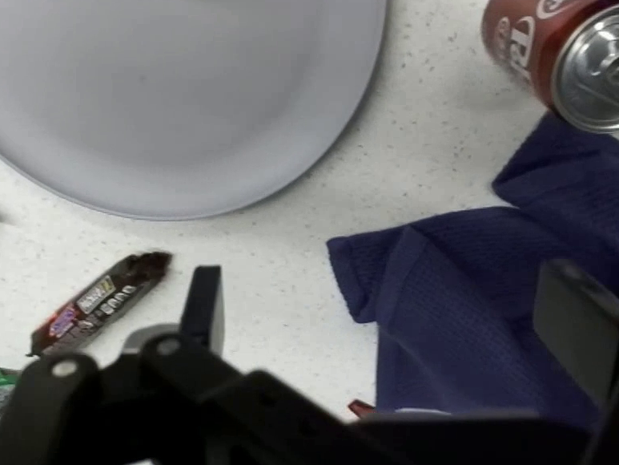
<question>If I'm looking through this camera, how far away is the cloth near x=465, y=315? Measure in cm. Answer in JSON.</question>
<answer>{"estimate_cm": 35.9}</answer>
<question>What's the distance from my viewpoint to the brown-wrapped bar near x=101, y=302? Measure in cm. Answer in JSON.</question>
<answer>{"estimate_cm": 39.8}</answer>
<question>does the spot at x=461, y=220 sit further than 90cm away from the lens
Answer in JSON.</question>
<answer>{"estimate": false}</answer>
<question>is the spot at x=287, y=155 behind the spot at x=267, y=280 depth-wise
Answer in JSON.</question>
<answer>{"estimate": false}</answer>
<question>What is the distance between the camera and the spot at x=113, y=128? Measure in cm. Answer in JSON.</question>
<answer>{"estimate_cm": 35.5}</answer>
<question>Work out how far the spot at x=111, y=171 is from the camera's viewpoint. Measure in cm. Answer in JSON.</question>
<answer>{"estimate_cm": 36.7}</answer>
